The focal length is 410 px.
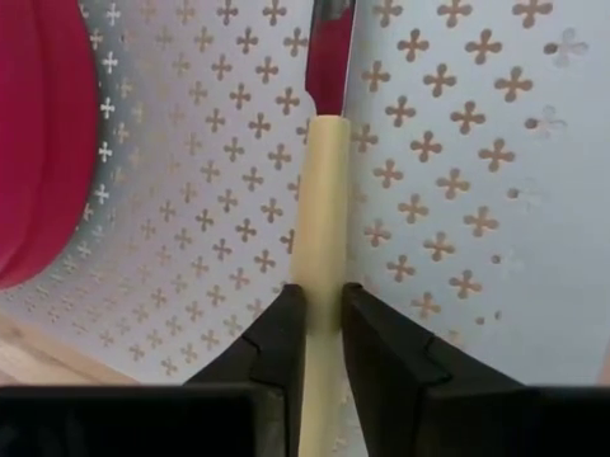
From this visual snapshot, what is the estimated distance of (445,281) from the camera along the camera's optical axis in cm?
10.2

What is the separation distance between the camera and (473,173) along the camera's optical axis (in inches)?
3.81

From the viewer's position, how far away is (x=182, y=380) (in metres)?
0.143

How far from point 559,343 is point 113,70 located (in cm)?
15.4

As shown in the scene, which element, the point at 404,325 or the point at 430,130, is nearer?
the point at 404,325

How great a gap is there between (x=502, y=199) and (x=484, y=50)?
3.4cm

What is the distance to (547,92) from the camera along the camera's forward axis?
3.51 inches

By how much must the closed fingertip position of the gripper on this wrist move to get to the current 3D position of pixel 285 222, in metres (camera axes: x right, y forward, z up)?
(-0.010, 0.009, 0.021)

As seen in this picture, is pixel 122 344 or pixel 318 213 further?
pixel 122 344

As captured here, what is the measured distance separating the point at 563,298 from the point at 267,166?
0.080m

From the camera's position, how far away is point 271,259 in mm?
122

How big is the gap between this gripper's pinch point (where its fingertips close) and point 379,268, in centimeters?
1.8

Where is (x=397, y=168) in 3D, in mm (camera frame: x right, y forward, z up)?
(23, 104, 15)

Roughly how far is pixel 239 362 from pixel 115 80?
0.118 m

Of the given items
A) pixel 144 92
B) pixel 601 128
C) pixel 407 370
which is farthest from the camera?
pixel 144 92

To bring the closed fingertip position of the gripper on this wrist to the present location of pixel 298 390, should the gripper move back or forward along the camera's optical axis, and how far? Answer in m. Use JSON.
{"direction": "back", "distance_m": 0.033}

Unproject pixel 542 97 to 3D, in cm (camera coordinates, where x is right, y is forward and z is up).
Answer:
(5.0, 9.0, 2.8)

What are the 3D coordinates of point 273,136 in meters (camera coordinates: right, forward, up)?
(-0.009, 0.117, 0.026)

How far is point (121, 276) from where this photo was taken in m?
0.148

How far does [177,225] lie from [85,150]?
0.038 m

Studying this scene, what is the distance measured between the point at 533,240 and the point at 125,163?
126 millimetres

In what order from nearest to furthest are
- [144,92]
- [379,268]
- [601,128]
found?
[601,128] → [379,268] → [144,92]

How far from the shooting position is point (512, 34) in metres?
0.090

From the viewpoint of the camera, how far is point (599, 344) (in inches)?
3.56

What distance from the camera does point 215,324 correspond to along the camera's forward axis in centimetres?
13.3

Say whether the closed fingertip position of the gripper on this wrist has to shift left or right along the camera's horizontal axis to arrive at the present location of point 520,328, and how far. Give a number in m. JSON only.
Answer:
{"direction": "right", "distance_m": 0.045}
